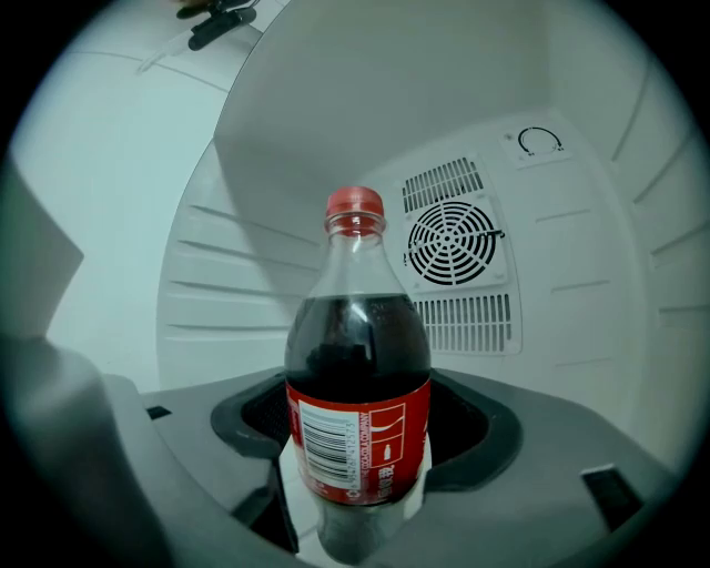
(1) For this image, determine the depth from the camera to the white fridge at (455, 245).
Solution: 5.4 in
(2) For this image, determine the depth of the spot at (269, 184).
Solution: 7.4 in
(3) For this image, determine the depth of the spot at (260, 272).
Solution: 7.1 in
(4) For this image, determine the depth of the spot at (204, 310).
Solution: 5.2 in
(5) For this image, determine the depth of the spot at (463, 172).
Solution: 5.5 in
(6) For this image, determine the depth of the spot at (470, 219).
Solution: 5.1 in
